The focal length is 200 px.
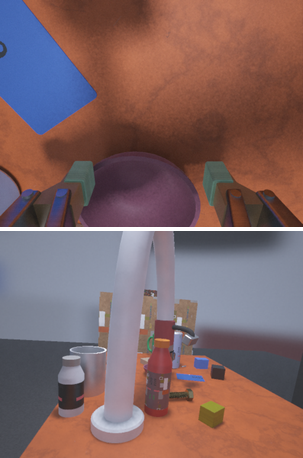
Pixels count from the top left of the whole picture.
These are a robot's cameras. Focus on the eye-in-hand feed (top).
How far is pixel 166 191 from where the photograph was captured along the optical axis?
0.15 m

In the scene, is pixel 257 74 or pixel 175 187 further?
pixel 175 187

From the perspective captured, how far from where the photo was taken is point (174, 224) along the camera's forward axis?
0.15 meters

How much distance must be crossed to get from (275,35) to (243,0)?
0.03 meters

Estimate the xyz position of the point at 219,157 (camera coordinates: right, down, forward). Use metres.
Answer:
(0.048, 0.031, 0.144)

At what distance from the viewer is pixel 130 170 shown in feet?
0.48

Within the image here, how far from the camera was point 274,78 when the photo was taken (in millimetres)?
120

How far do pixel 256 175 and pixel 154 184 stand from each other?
0.07 meters

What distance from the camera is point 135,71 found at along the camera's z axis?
0.12 m

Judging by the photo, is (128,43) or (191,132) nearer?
(128,43)

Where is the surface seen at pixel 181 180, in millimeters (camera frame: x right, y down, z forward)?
(20, 45, 136)

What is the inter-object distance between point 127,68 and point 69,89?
0.04 m

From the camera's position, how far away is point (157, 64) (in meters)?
0.12

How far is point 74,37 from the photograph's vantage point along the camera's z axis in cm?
11.6

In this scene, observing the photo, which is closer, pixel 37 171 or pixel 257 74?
pixel 257 74

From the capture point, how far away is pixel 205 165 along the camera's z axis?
0.378 ft

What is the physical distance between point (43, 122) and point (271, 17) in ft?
0.50
